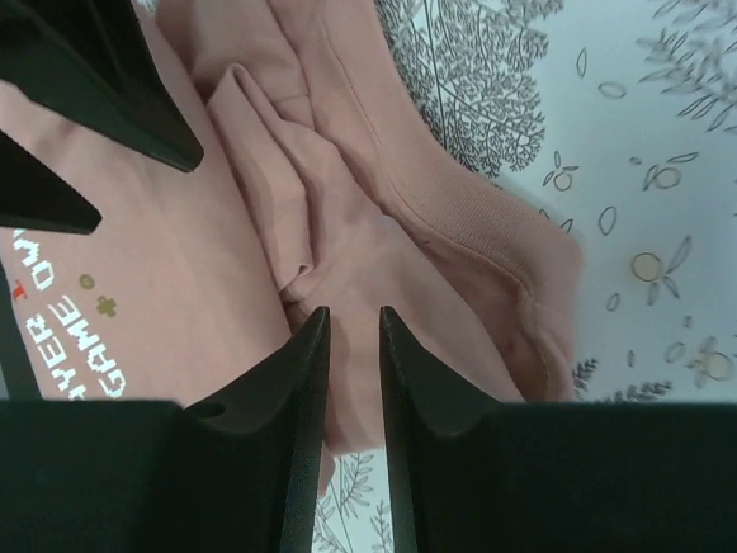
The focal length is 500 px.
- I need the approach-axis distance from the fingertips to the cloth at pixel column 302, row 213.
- The cloth at pixel column 302, row 213 is 5.2 cm ahead.
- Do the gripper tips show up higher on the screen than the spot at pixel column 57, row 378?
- Yes.
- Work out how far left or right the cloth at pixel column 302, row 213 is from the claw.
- Roughly 2.0 cm to the left.
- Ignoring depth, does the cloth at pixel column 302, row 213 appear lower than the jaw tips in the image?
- No.
